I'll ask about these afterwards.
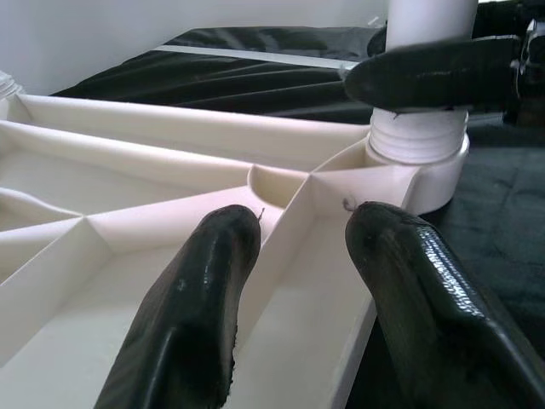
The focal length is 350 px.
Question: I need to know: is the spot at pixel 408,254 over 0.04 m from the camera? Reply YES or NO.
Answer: YES

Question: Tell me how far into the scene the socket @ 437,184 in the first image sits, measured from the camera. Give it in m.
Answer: 0.203 m

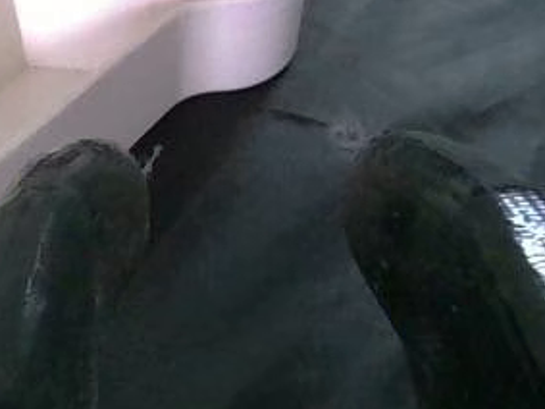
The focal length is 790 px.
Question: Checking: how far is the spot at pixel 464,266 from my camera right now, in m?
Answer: 0.075 m

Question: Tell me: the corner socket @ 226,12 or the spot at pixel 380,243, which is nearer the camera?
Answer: the spot at pixel 380,243

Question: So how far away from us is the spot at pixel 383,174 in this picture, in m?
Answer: 0.091 m

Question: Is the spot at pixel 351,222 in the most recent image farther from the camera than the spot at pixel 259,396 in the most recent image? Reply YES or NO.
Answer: NO

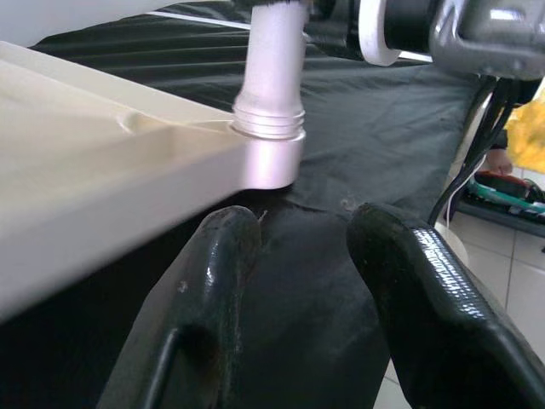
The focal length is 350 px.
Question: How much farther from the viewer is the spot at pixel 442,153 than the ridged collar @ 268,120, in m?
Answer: 0.068 m

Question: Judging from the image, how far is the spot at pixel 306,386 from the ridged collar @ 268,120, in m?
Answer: 0.161 m

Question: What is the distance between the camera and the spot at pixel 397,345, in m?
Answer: 0.071 m

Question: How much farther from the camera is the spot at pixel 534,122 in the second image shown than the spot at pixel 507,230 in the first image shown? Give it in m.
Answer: 0.056 m

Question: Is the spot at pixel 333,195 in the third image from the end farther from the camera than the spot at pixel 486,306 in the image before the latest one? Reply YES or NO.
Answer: YES

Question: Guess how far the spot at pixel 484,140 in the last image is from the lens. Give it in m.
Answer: 0.306 m

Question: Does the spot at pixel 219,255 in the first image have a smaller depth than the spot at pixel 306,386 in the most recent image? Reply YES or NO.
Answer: YES

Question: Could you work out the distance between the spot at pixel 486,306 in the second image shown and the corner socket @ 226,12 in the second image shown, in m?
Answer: 0.190 m

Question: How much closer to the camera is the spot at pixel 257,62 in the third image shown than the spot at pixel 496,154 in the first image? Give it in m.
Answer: 0.043 m

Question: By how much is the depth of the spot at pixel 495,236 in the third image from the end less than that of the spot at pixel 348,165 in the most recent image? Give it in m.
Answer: 0.082 m

